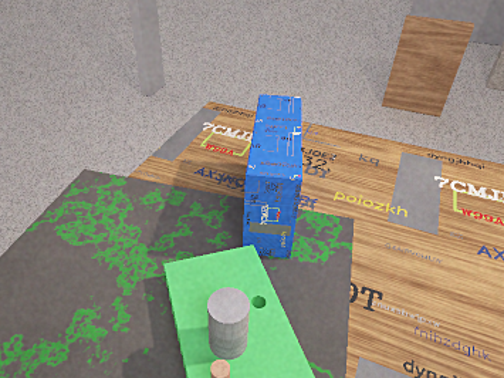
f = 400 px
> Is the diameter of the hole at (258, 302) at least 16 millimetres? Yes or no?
No.
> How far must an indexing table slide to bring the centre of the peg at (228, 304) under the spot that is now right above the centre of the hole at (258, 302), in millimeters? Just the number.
33
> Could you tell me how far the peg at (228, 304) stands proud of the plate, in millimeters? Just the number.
35
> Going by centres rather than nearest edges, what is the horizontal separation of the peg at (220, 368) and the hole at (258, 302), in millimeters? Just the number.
60
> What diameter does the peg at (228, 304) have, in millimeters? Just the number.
22
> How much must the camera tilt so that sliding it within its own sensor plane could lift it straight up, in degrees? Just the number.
39
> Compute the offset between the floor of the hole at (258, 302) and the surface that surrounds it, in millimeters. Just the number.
10
